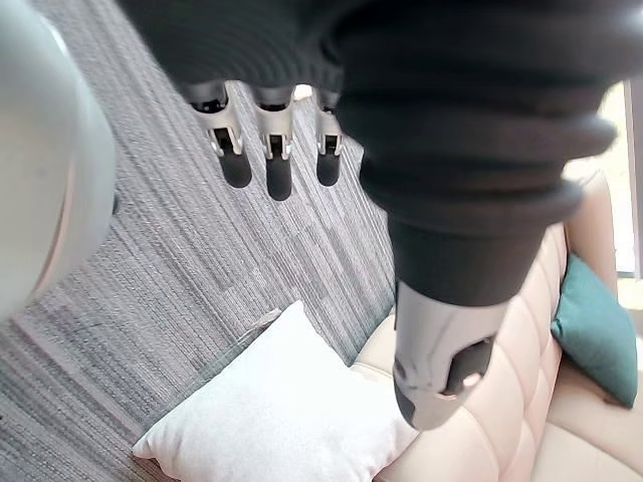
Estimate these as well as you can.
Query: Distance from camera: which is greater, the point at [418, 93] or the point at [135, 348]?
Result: point at [135, 348]
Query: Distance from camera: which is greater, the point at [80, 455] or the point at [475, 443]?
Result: point at [475, 443]
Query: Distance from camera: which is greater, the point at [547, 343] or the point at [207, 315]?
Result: point at [547, 343]
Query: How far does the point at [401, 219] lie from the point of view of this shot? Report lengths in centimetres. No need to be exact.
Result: 7
